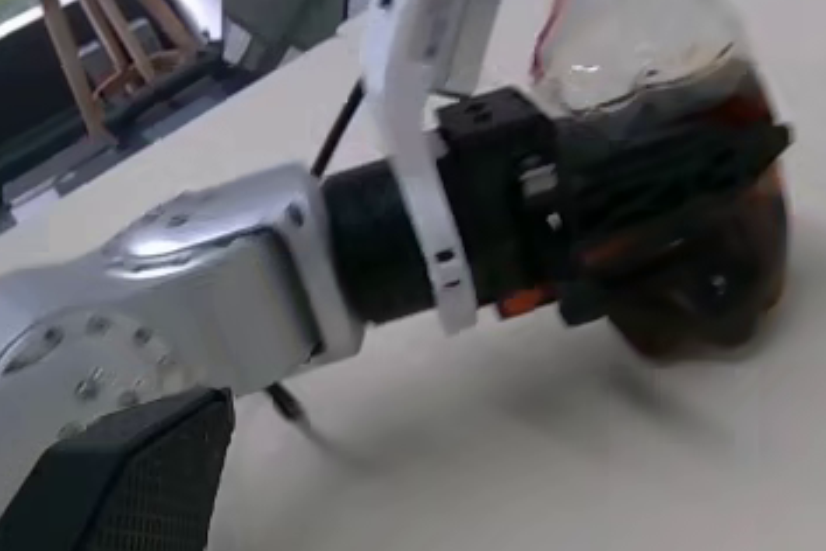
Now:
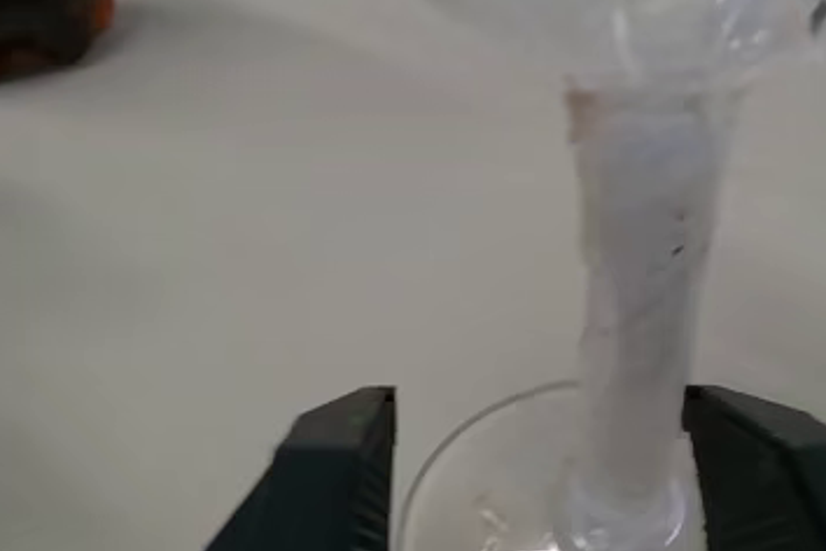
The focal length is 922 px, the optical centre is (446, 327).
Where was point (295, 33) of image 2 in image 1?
hidden
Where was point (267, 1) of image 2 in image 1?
hidden
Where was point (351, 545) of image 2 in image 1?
on the gripper
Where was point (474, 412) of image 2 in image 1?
out of view
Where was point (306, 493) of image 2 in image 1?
on the gripper
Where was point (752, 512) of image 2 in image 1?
on the gripper
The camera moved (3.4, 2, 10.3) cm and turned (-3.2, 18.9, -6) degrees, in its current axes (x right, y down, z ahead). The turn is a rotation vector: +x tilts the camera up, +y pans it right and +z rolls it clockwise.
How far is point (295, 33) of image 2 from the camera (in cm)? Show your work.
Same point in image 1: hidden, so can't triangulate
Depth by eye ≈ 30.3 cm
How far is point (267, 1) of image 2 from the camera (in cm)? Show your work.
Same point in image 1: hidden, so can't triangulate
Depth by eye ≈ 32.0 cm
